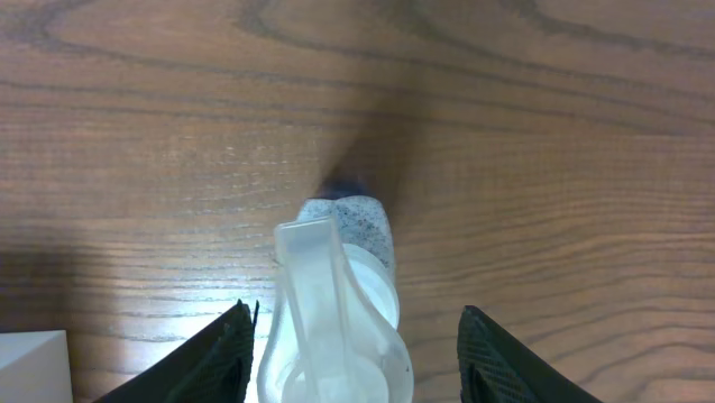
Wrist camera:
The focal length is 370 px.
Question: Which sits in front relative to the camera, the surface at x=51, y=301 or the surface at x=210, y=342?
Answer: The surface at x=210, y=342 is the nearer one.

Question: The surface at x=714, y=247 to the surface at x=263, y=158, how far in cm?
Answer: Around 31.8cm.

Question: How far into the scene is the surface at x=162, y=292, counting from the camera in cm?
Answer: Depth: 23.8cm.

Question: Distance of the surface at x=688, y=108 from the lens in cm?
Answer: That's 24.6cm.

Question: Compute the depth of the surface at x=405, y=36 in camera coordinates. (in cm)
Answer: Roughly 23.2cm.

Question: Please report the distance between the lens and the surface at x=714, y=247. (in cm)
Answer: The surface at x=714, y=247 sits about 25.6cm away.

